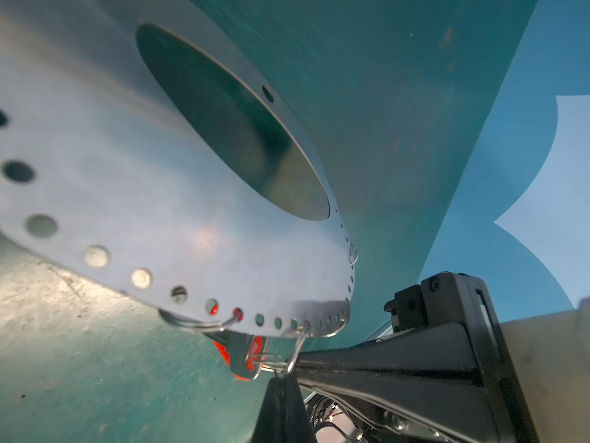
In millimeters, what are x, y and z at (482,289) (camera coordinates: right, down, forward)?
(98, 34, 133)

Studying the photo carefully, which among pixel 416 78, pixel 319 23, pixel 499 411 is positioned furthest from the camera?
pixel 416 78

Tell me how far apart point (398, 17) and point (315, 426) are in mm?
472

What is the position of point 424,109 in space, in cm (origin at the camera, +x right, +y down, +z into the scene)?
(13.8, -11.0, 28.5)

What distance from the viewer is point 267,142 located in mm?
148

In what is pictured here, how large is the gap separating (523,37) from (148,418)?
0.683m

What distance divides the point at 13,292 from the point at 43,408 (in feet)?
0.205

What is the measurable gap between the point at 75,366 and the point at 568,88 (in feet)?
2.268

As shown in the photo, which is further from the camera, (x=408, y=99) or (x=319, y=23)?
(x=408, y=99)

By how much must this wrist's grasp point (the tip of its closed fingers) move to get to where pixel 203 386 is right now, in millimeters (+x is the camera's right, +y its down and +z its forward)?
(-66, 61, 91)

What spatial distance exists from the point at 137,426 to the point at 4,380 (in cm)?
8.8

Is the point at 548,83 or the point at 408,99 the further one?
the point at 548,83

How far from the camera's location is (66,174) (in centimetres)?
6.1

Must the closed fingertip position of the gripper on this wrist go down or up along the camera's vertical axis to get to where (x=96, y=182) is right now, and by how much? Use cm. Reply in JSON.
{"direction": "up", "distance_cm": 6.9}

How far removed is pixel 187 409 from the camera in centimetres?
17.5

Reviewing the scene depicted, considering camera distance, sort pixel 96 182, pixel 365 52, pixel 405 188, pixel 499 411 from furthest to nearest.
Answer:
1. pixel 405 188
2. pixel 365 52
3. pixel 499 411
4. pixel 96 182

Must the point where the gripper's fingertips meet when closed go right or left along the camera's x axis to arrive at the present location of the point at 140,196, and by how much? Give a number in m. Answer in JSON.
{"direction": "left", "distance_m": 0.041}

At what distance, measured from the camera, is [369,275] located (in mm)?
348

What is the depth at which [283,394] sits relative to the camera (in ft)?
0.251

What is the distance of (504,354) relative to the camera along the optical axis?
11.6 centimetres

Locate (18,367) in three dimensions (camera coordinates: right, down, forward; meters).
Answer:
(-0.117, 0.057, 0.093)

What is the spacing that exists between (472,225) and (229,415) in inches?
21.85

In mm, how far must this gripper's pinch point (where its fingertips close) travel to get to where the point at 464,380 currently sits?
85

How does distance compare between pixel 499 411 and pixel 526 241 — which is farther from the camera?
pixel 526 241

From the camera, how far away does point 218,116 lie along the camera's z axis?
0.405 ft

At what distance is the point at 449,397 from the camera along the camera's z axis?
104mm

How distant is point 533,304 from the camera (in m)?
0.493
